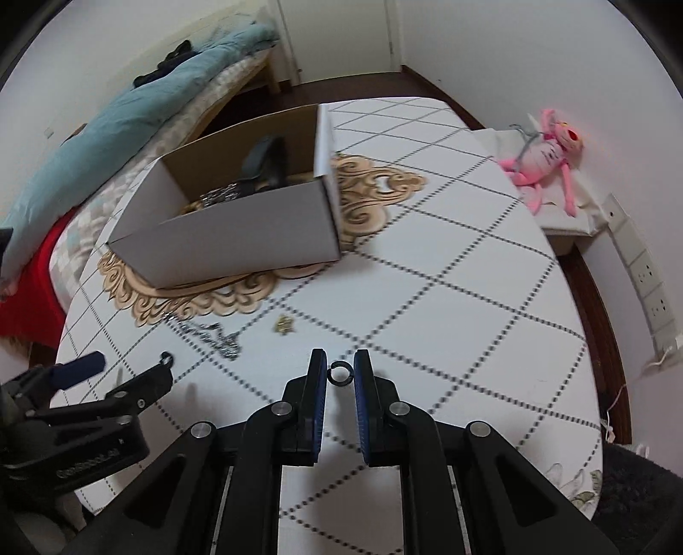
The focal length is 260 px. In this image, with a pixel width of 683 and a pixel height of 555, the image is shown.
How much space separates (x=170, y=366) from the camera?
0.160m

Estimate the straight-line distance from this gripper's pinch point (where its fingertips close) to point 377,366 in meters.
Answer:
0.025

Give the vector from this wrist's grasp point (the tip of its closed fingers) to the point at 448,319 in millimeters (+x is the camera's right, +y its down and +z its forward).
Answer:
(65, -19, 20)

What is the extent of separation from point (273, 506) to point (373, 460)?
0.099 ft

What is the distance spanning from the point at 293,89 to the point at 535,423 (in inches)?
91.33

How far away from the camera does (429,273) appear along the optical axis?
6.56 inches

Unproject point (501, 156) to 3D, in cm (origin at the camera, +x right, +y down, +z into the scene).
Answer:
(46.8, -38.5, 58.1)

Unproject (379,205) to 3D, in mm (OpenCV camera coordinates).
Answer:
(32, -69, 204)

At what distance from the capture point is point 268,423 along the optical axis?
0.214ft

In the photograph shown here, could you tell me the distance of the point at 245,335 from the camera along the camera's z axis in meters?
0.165

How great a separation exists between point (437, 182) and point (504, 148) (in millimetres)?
640

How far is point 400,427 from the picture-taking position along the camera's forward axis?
6.6cm

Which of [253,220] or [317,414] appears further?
[253,220]

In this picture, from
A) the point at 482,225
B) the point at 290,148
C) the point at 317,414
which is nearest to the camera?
the point at 317,414

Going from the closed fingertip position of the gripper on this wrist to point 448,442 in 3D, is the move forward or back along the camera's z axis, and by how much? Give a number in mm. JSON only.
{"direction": "back", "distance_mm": 69}

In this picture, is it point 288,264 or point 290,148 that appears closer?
point 288,264

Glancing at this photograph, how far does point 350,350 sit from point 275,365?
4.6 cm

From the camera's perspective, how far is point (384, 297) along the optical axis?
163 mm

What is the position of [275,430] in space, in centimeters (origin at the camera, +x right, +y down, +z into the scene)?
(-1.8, 3.9, 6.4)

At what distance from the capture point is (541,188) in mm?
522

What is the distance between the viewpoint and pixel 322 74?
5.308 ft

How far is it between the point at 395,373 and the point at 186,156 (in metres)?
0.262

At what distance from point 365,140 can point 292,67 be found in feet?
6.881

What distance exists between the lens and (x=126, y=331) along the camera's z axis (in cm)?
18.3

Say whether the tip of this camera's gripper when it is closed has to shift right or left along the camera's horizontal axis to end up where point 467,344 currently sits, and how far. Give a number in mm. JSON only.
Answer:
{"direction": "right", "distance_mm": 74}

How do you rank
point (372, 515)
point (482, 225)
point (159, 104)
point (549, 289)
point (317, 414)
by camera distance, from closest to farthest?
point (317, 414) < point (372, 515) < point (549, 289) < point (482, 225) < point (159, 104)

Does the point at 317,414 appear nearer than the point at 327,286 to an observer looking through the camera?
Yes
